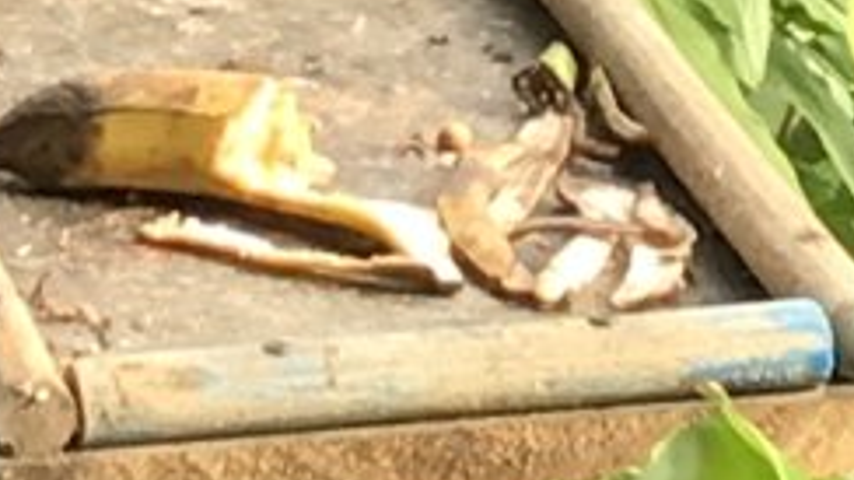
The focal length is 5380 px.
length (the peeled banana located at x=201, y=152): 0.16 m
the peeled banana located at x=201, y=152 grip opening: 0.05 m
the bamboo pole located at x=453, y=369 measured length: 0.26 m
